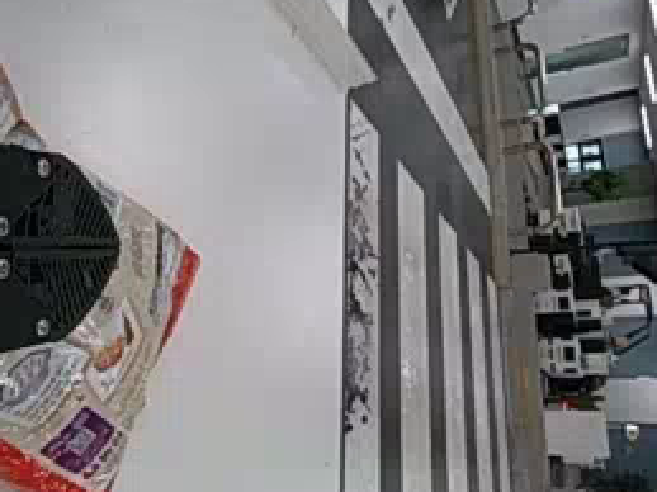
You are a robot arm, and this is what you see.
Please tell me the depth of pixel column 462, row 107 as seen from the camera. Report lengths in metres.
5.79 metres
Kindly provide the distance between pixel column 518, row 280 and pixel column 495, row 460. Report lengths in metres.
2.21 metres
If I'm looking through this camera, how far away is pixel column 196, row 412 in metres?
0.38 metres
Tell me the distance from the viewpoint to pixel column 533, row 480. Report lengths in metres.
6.63 metres
